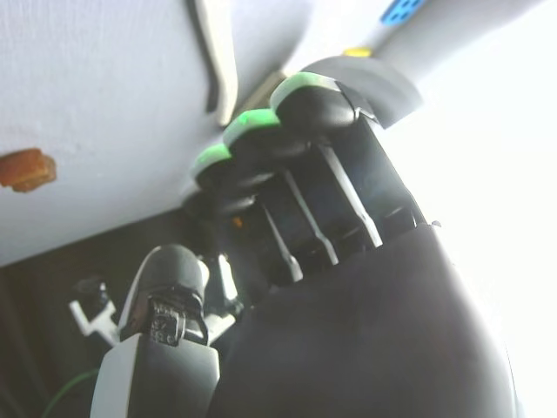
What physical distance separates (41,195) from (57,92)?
7.87 inches

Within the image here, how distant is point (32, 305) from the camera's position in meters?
0.54

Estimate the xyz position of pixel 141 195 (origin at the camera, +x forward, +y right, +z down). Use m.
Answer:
(0.519, -0.282, -0.039)

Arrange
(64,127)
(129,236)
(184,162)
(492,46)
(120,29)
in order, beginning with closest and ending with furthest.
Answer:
(120,29) < (64,127) < (492,46) < (184,162) < (129,236)

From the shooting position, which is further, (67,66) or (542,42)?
(542,42)

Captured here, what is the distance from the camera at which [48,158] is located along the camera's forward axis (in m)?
0.28

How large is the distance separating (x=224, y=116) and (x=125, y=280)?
48.1 cm

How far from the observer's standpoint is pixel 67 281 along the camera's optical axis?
570 mm

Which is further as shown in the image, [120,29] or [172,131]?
[172,131]

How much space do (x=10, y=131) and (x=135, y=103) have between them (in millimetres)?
103

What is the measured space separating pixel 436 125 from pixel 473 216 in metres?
0.17

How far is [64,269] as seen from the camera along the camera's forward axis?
57.1 centimetres

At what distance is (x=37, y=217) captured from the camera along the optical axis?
1.314 ft

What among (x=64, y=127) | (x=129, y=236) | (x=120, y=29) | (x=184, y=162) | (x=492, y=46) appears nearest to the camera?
(x=120, y=29)

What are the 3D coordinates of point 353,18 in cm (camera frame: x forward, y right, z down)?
(31.5, 6.6, -22.3)

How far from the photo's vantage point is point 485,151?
1.387 ft

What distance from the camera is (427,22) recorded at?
1.196ft

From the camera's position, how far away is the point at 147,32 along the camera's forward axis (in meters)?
0.21

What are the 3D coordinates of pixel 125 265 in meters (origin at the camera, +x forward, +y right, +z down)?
(0.629, -0.377, 0.108)

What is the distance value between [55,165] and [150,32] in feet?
0.59

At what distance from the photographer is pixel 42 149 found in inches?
10.64

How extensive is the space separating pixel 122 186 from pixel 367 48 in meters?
0.42

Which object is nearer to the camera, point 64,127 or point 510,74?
point 64,127
